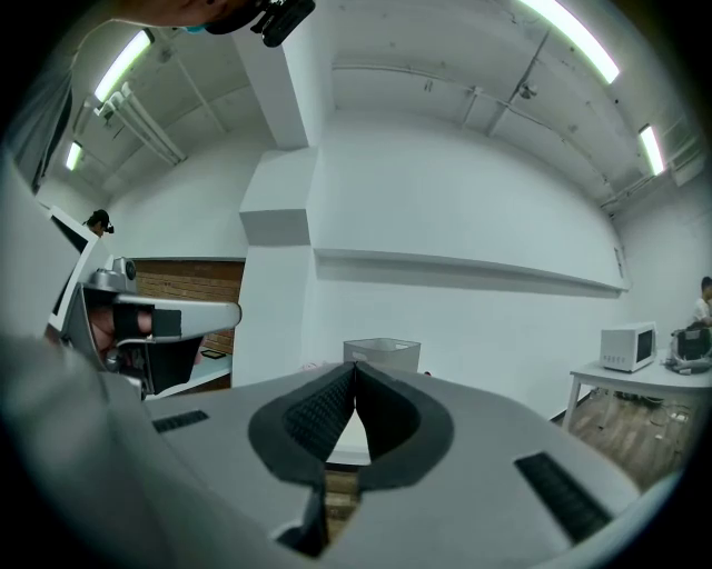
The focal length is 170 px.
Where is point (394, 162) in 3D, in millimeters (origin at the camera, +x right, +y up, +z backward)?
(283, 856, -1038)

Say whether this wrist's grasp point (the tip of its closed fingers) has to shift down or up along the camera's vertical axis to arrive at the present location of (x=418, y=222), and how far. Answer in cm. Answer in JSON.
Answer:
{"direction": "up", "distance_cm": 40.5}

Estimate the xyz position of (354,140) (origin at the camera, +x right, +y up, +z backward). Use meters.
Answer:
(-0.004, 1.128, -1.102)

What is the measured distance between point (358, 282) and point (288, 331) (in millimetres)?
492

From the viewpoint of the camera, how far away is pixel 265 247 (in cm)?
89.7

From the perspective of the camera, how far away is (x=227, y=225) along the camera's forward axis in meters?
1.01

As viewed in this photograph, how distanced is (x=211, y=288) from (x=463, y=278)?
5.964 feet

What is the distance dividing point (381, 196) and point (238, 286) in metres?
1.14

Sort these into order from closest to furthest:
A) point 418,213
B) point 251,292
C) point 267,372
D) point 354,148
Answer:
point 267,372
point 251,292
point 418,213
point 354,148

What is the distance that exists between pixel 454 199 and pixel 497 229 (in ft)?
1.21

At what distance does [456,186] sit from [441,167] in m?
0.20

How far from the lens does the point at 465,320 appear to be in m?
0.96

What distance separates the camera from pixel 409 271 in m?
1.03

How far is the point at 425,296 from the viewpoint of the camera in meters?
1.00

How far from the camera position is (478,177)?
40.00 inches

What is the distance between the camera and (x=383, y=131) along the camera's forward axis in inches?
44.48

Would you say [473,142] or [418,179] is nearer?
[418,179]

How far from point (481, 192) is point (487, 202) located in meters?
0.09

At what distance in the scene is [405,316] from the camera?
978 millimetres

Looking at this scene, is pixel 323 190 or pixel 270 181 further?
pixel 323 190

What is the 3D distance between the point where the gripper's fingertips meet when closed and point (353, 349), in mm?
593

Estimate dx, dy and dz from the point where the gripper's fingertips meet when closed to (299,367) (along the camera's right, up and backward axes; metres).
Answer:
(-0.266, -0.372, -0.655)

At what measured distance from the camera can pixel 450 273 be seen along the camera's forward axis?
1.02 metres

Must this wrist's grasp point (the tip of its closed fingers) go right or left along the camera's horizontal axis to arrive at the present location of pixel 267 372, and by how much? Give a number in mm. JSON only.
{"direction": "left", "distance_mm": 446}

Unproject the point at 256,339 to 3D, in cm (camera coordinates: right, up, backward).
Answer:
(-52.1, -30.4, -79.0)

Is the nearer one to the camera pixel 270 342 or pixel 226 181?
pixel 270 342

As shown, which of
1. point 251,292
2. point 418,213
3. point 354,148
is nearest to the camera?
point 251,292
